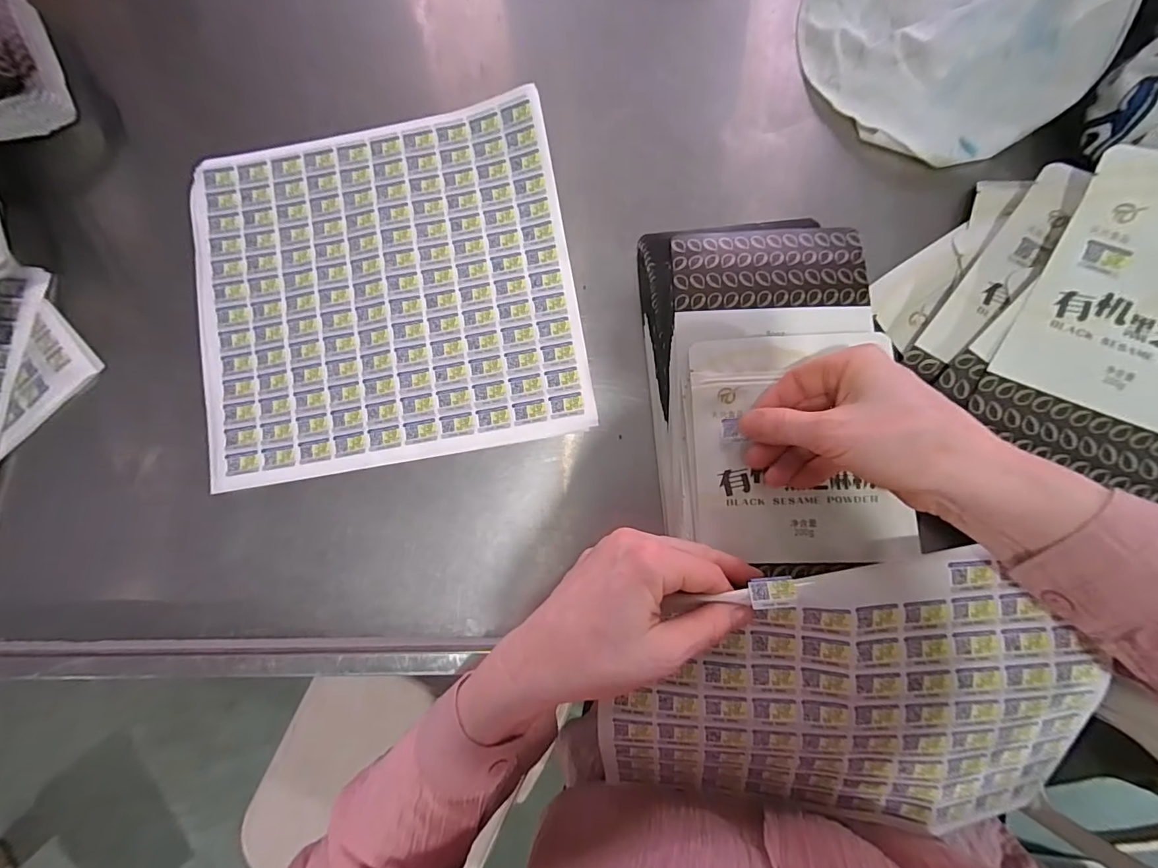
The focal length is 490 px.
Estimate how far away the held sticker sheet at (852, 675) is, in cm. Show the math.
Opposite edges: (600, 755), (1111, 671)
Real size ≈ 31.5 cm
Size in pixels = sqrt((1111 - 600)^2 + (755 - 671)^2) = 518 px
Depth = focal length * real size / size in pixels = 490 * 31.5 / 518 = 29.8 cm
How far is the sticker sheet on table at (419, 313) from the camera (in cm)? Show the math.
Opposite edges: (198, 321), (569, 257)
Real size ≈ 30.2 cm
Size in pixels = sqrt((569 - 198)^2 + (321 - 257)^2) = 376 px
Depth = focal length * real size / size in pixels = 490 * 30.2 / 376 = 39.4 cm
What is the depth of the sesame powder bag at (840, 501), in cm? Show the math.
Opposite edges: (693, 512), (915, 512)
Real size ≈ 14.9 cm
Size in pixels = 915 - 693 = 222 px
Depth = focal length * real size / size in pixels = 490 * 14.9 / 222 = 32.9 cm
